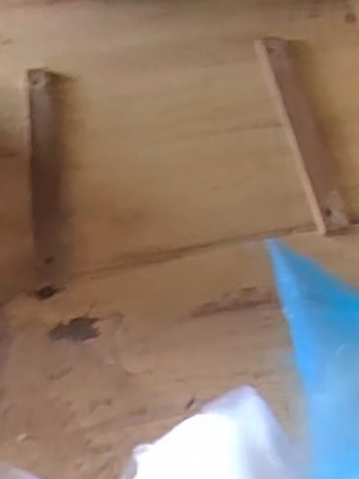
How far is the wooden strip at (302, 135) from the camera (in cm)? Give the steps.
Edge pixels: (269, 37), (336, 231)
Real span ≈ 19.3 cm
Span in pixels = √((336 − 269)² + (231 − 37)²) = 205 px
Focal length ≈ 730 px
Depth = focal length × real span ÷ span in pixels = 730 × 19.3 ÷ 205 = 68.7 cm
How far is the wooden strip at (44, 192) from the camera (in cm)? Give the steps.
Edge pixels: (44, 69), (48, 287)
Real span ≈ 19.6 cm
Span in pixels = √((48 − 44)² + (287 − 69)²) = 218 px
Depth = focal length × real span ÷ span in pixels = 730 × 19.6 ÷ 218 = 65.6 cm
